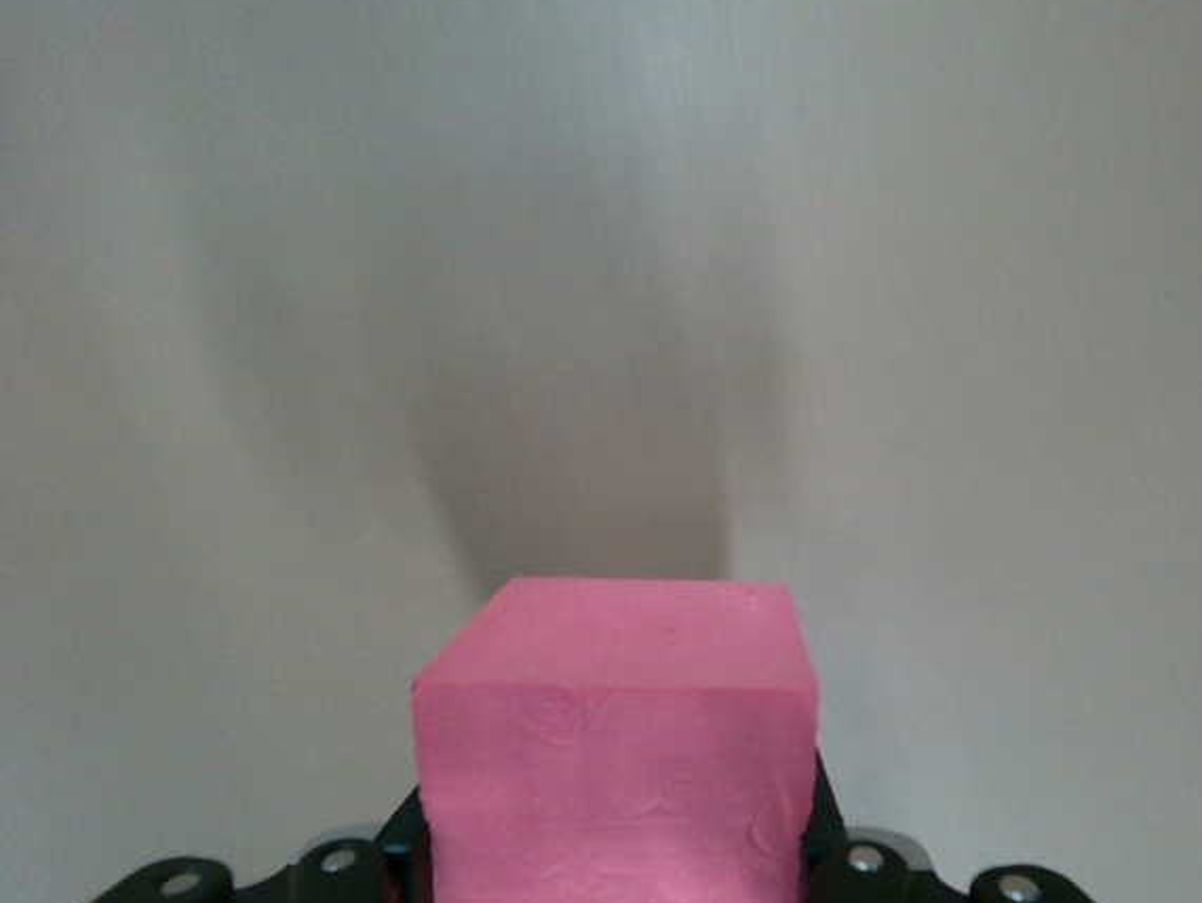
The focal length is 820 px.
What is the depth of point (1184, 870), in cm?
23.6
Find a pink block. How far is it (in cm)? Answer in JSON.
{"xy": [616, 731], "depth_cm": 11.9}
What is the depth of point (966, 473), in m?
0.21
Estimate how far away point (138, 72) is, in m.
0.19
